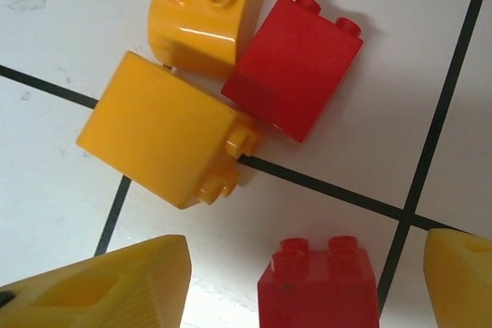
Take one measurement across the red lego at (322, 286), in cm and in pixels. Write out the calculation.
Real size ~ 3.1 cm
Edge pixels: (257, 286), (375, 286)
Apparent size = 375 - 257 = 118 px
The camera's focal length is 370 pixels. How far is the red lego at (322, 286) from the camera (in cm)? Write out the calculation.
Depth = focal length * real size / apparent size = 370 * 3.1 / 118 = 9.7 cm
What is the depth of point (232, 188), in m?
0.121
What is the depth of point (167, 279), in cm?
7.9
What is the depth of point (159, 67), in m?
0.106
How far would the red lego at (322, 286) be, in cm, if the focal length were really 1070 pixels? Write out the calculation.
Depth = focal length * real size / apparent size = 1070 * 3.1 / 118 = 28.1 cm
